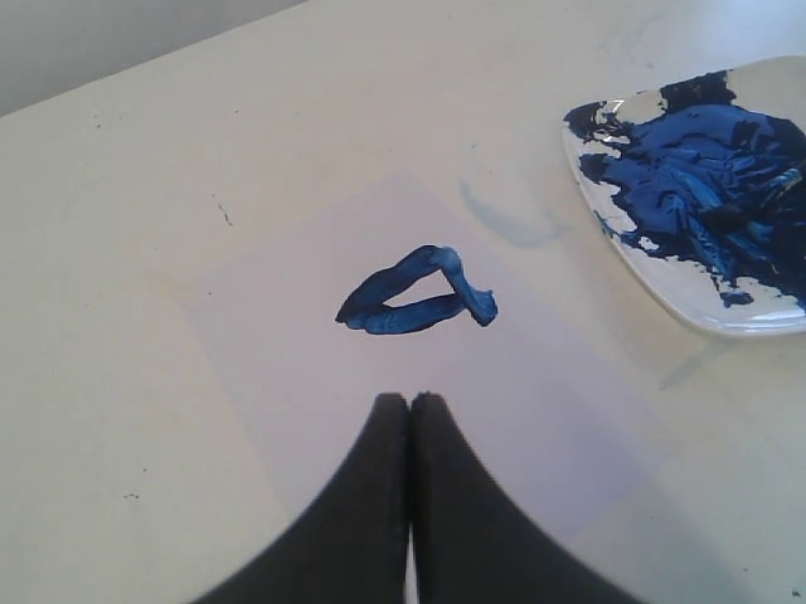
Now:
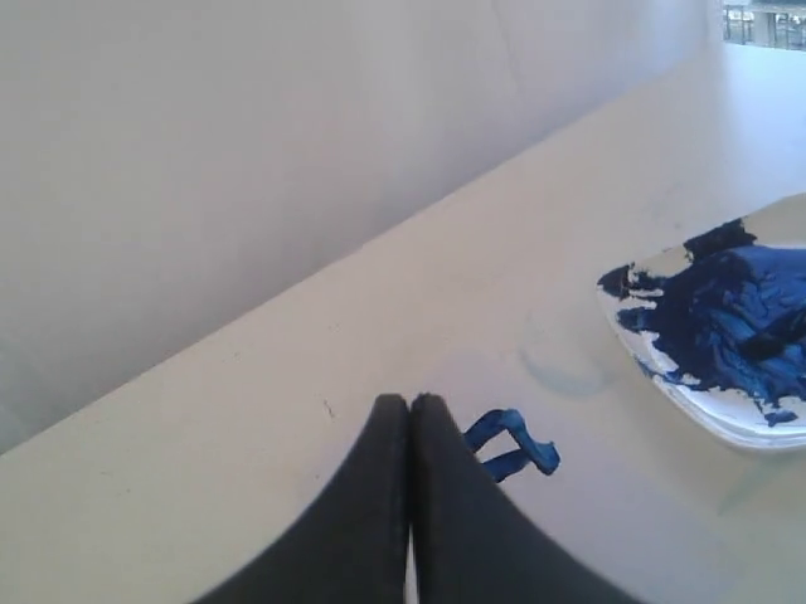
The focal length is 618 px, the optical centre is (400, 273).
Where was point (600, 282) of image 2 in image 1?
[566, 118]
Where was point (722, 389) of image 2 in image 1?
[680, 259]
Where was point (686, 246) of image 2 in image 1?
[663, 92]
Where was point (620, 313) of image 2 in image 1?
[582, 158]
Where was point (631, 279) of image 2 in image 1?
[598, 121]
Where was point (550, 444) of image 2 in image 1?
[489, 293]
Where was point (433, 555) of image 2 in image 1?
on the gripper
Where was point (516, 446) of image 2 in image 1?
[451, 289]
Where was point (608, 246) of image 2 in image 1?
[572, 75]
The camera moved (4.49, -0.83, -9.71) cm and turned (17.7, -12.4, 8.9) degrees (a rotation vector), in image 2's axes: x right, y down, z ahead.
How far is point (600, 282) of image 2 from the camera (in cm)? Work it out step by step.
In image 1: (566, 118)
Lens distortion: small
Without the rotation = (566, 118) rotated by (-17.7, 12.4, -8.9) degrees = (699, 272)
Parallax in x = 699 - 600 = 99 px
Pixels from centre = 699 - 400 = 299 px
Depth = (focal length * move right - pixels from centre * move ahead) / parallax = (618 * 4.49 - 299 * (-9.71)) / 99 = (2774.82 - (-2903.29)) / 99 = 5678.11 / 99 = 57.4 cm
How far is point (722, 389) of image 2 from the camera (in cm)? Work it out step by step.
In image 1: (680, 259)
Lens distortion: small
Without the rotation = (680, 259) rotated by (-17.7, 12.4, -8.9) degrees = (885, 403)
Parallax in x = 885 - 722 = 163 px
Pixels from centre = 885 - 400 = 485 px
Depth = (focal length * move right - pixels from centre * move ahead) / parallax = (618 * 4.49 - 485 * (-9.71)) / 163 = (2774.82 - (-4709.35)) / 163 = 7484.17 / 163 = 45.9 cm
